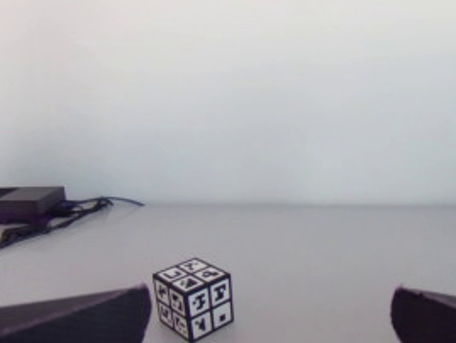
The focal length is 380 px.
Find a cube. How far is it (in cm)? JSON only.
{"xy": [194, 289], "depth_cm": 36.1}
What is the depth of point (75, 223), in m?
0.71
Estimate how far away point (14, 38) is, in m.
0.74
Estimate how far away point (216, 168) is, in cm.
80.9
